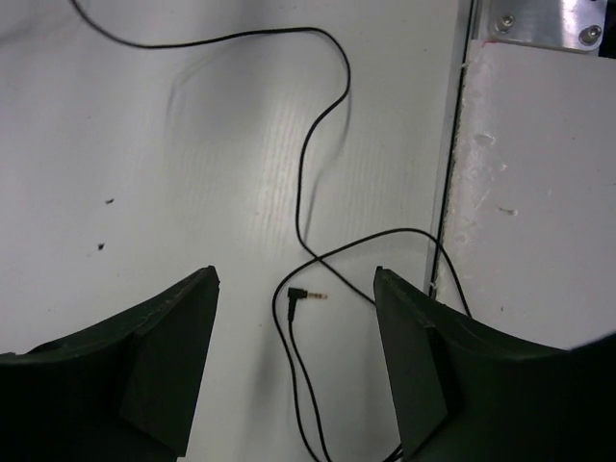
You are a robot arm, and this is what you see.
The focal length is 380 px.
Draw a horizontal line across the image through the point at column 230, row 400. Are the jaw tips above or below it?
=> above
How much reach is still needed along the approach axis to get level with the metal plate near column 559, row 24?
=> approx. 201 millimetres
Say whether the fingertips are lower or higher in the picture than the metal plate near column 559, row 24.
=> lower
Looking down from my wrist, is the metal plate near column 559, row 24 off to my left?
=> no
